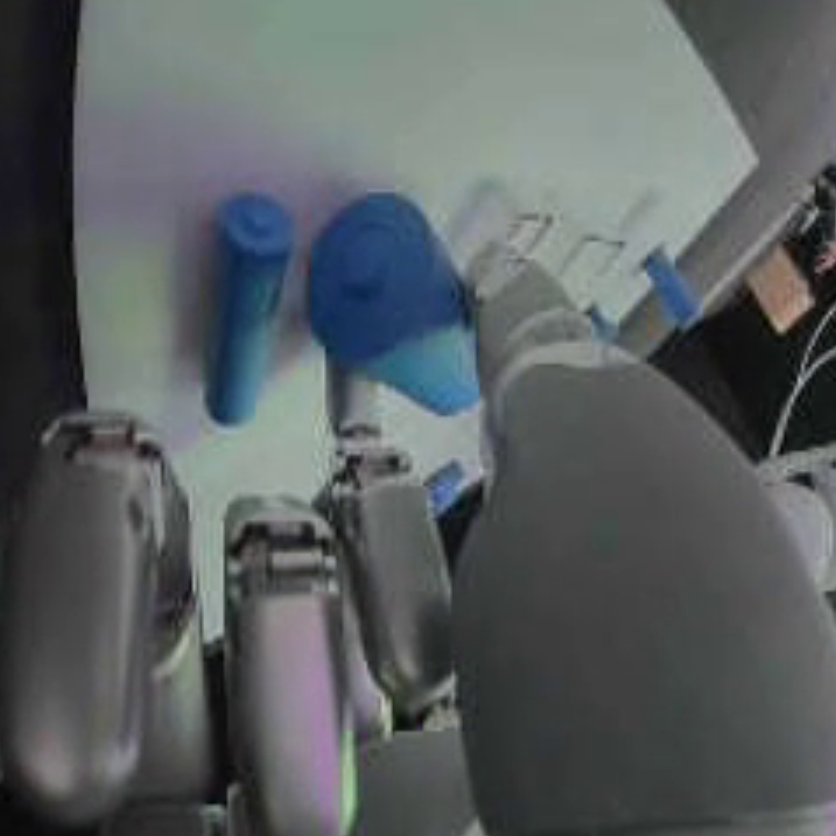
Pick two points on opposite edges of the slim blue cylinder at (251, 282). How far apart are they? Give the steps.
Real size ≈ 4.7 cm
Edges: (241, 423), (258, 192)
Size in the image = √((258 - 241)² + (423 - 192)²) = 232 px
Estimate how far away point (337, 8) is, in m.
0.067
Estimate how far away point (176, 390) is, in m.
0.111
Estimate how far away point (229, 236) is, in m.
0.076
